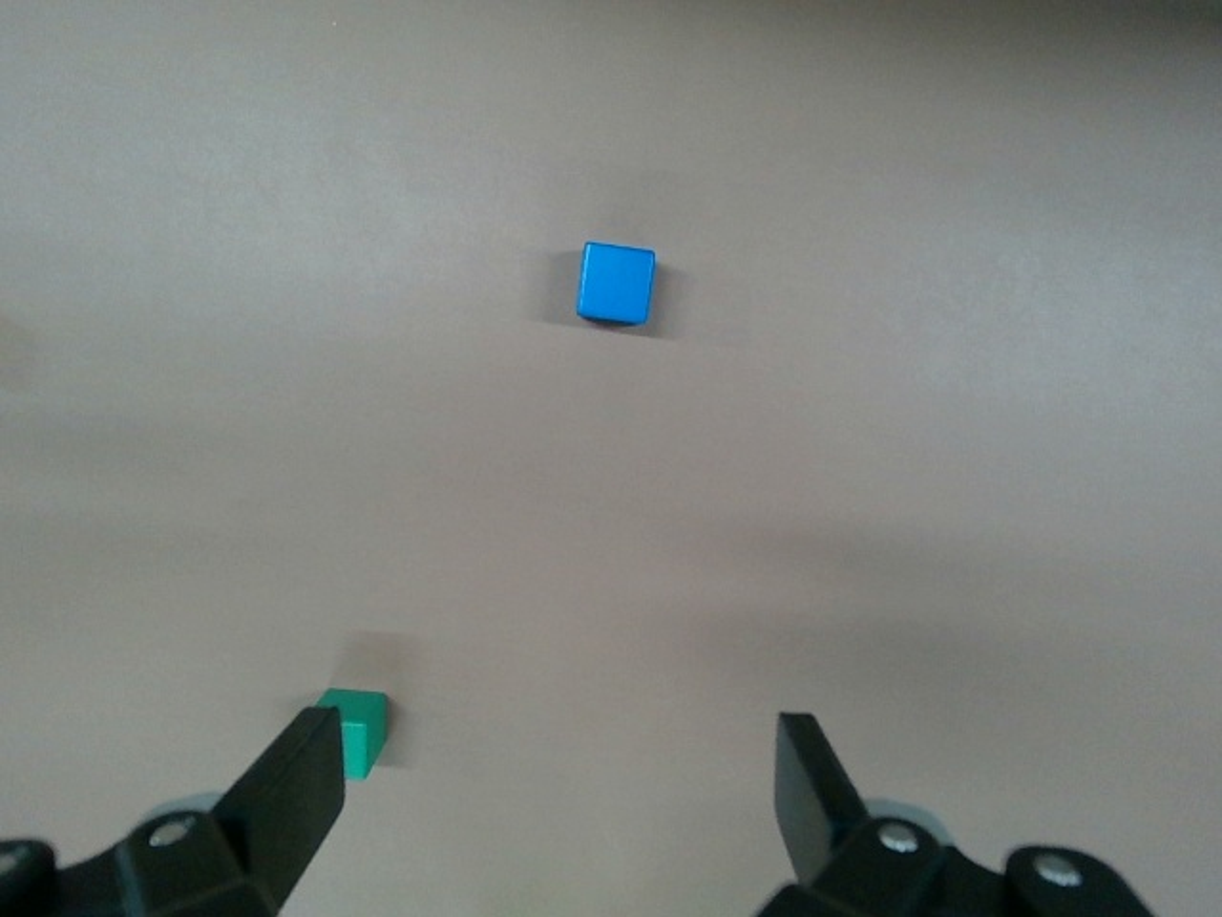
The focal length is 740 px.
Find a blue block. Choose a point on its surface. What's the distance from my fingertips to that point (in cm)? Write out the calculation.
Where the fingertips would meet: pixel (567, 730), depth ≈ 16.4 cm
Blue block: pixel (617, 272), depth ≈ 50.4 cm
Forward = object depth - fingertip depth = 50.4 - 16.4 = 34.0 cm
Right of the fingertips ≈ 1.2 cm
Down from the fingertips ≈ -18.9 cm
Distance = √(forward² + right² + down²) = √(34.0² + 1.2² + (-18.9)²) = 38.9 cm
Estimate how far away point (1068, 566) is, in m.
0.599
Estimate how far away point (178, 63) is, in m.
0.523
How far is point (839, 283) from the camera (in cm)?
55.6
